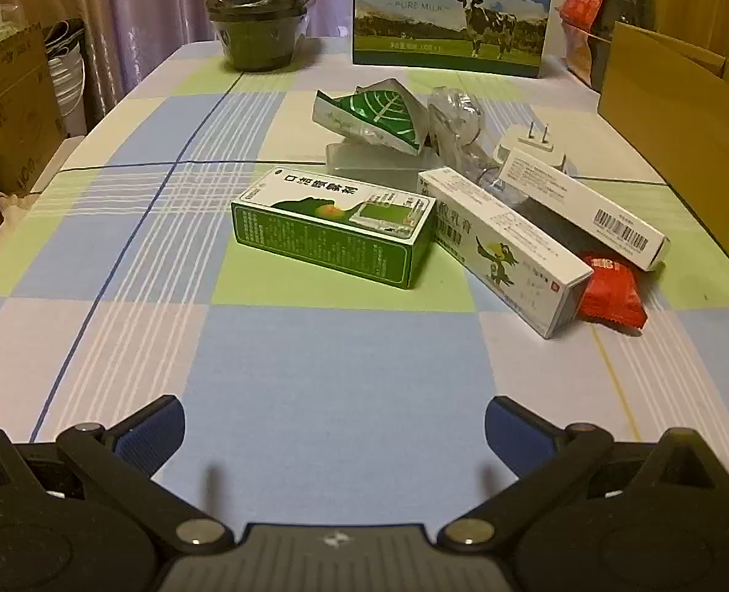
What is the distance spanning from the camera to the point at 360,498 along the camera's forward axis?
0.179 m

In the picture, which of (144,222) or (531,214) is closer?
(144,222)

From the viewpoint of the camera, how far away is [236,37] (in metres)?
0.484

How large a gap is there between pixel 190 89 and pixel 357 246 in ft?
1.216

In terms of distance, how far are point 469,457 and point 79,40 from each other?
1.607 m

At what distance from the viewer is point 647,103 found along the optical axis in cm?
40.6

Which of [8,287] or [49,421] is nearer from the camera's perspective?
[49,421]

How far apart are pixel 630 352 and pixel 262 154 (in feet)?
1.026

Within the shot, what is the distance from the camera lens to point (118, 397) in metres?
0.200

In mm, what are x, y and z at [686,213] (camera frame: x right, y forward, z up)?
(309, 358, 77)

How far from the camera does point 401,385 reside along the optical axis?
21.6cm

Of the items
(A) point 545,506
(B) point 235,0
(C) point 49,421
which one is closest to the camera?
(A) point 545,506

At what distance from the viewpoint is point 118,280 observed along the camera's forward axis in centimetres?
25.2

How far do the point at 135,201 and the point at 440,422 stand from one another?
0.268 m

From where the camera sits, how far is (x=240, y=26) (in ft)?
1.538

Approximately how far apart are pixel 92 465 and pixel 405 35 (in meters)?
0.603

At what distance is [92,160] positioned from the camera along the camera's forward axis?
35.8cm

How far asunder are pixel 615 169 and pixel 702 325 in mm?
212

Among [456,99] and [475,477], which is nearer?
[475,477]

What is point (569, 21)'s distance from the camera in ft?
1.864

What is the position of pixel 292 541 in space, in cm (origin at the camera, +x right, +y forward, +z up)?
(-1.0, 6.1, -3.6)

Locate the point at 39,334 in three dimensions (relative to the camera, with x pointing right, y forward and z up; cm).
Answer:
(-18.8, 22.0, -2.3)

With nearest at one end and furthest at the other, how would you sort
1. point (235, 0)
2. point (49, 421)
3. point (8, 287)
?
1. point (49, 421)
2. point (8, 287)
3. point (235, 0)
